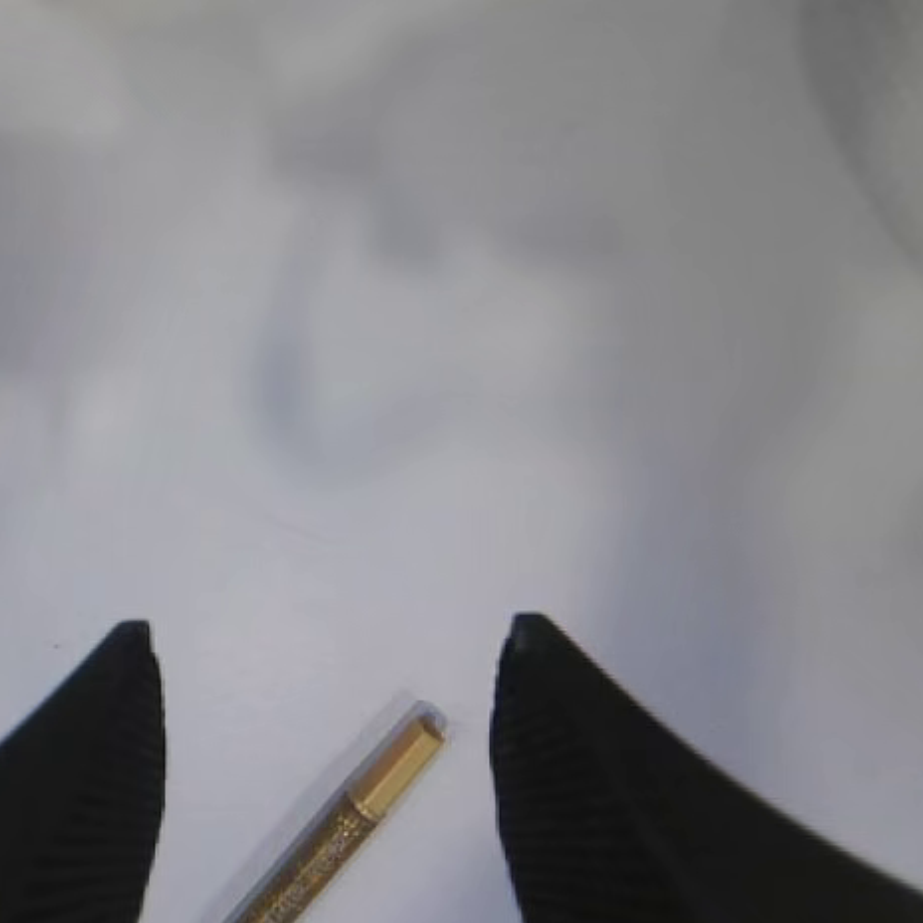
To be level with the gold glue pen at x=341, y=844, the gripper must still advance 4.9 inches.
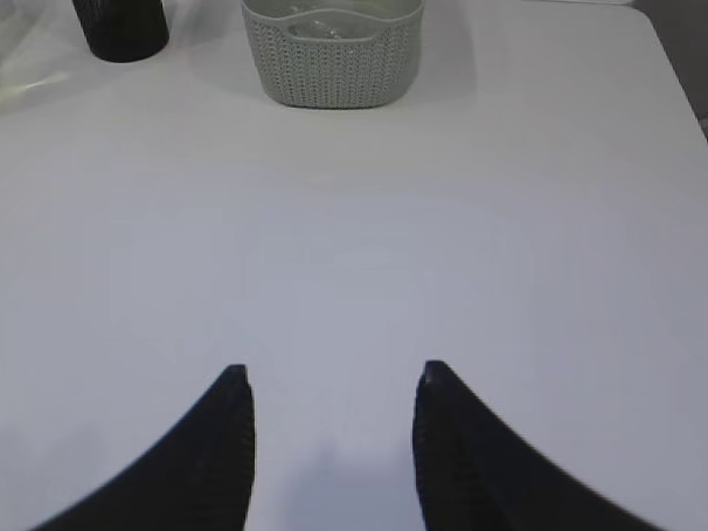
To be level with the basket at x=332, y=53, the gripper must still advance 15.1 inches.
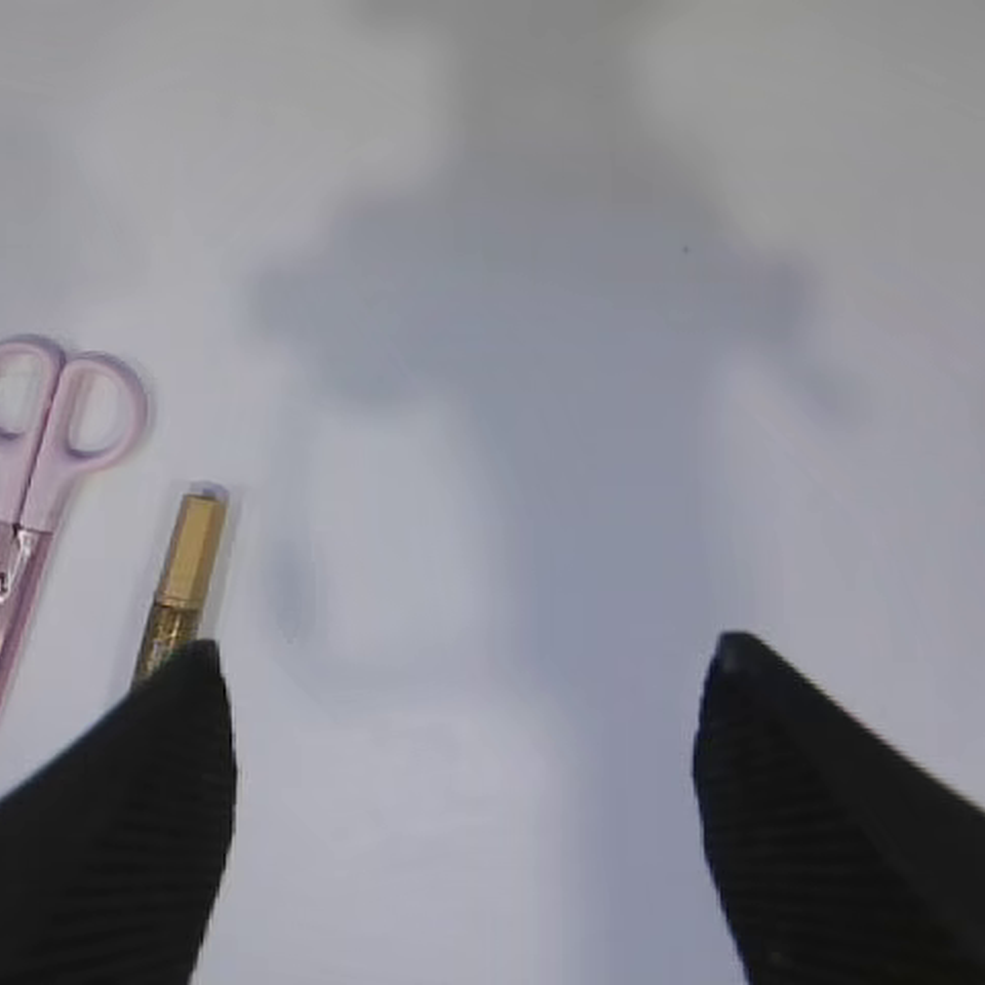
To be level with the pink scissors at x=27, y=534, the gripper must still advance 6.6 inches.
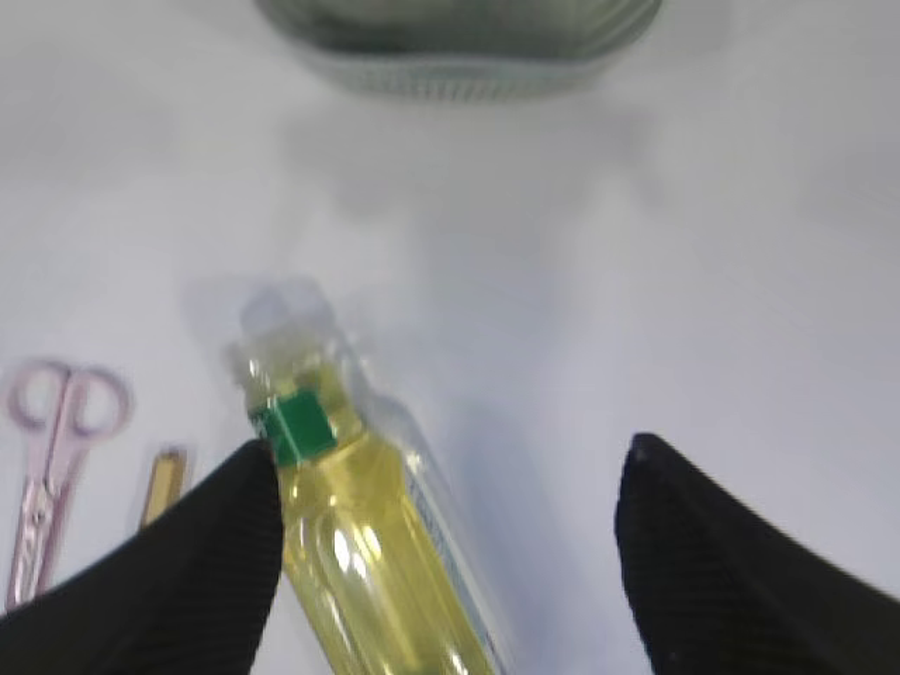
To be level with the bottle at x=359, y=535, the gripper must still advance 4.4 inches.
